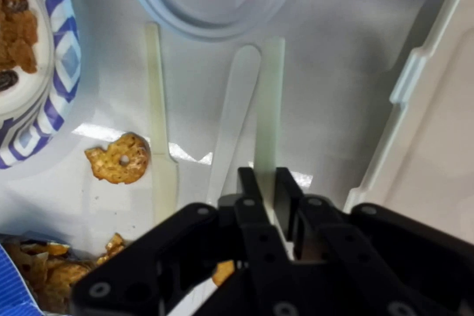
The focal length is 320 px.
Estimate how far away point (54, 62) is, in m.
0.168
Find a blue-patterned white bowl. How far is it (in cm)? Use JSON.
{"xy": [67, 62], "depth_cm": 16.4}
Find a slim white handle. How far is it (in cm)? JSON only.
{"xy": [233, 118], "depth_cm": 21.0}
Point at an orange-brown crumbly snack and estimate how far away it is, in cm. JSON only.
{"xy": [111, 163], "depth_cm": 21.6}
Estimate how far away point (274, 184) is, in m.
0.164
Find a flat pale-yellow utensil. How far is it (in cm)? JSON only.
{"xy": [159, 114], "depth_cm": 20.7}
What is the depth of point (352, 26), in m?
0.192
